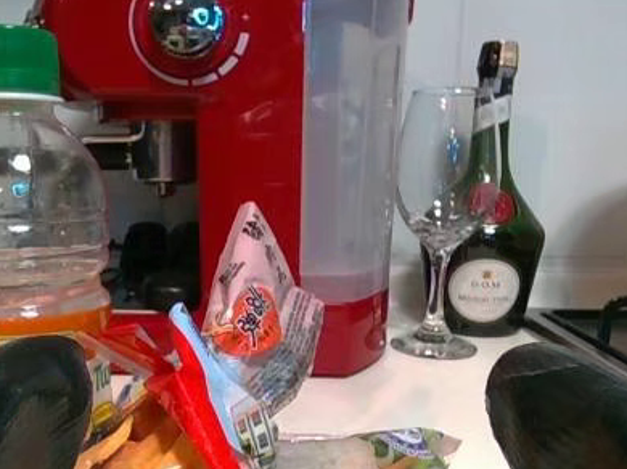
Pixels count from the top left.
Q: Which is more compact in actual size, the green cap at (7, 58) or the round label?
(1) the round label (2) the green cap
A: 2
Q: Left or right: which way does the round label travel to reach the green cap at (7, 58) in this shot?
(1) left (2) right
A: 1
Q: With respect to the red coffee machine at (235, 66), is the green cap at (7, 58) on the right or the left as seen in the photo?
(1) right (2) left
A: 2
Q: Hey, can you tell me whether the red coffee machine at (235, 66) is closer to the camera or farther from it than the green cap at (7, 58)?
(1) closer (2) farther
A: 2
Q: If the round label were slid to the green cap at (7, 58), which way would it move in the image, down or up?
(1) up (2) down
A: 1
